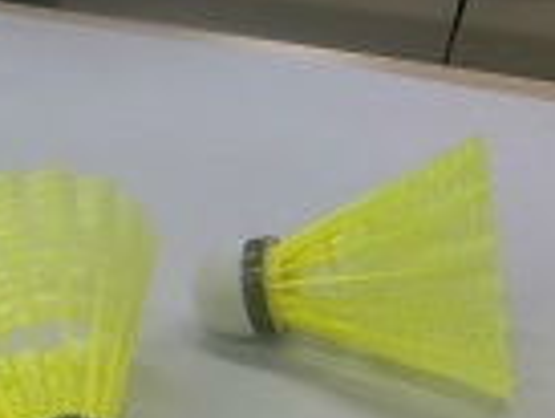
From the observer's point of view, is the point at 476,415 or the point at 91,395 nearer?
the point at 91,395

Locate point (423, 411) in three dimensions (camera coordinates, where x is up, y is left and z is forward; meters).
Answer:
(-0.049, -0.034, 0.223)

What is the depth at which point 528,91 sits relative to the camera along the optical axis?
528 millimetres

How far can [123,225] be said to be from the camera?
199mm

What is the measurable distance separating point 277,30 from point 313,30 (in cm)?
6.6

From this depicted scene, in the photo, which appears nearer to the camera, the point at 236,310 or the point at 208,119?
the point at 236,310

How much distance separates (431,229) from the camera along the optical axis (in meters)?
0.212

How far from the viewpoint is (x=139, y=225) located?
0.672 ft

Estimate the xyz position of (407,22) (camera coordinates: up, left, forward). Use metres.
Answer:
(0.297, -0.197, 1.509)

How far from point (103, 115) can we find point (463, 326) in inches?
9.58

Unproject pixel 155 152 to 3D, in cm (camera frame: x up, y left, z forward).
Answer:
(2.4, 5.2, 37.0)

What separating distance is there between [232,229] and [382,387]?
0.321 ft

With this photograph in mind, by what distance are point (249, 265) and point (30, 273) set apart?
6.6cm

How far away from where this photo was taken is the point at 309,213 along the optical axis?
32.5 cm

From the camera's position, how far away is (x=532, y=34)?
145.1 cm

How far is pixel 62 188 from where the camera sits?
7.59 inches

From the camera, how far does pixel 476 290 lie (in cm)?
20.5

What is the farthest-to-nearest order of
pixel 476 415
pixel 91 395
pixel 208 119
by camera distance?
1. pixel 208 119
2. pixel 476 415
3. pixel 91 395

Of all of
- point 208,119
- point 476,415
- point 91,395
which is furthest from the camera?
point 208,119

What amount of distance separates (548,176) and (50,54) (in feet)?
0.908

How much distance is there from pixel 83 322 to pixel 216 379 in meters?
0.056

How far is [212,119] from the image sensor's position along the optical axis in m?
0.409

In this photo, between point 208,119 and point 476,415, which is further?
point 208,119
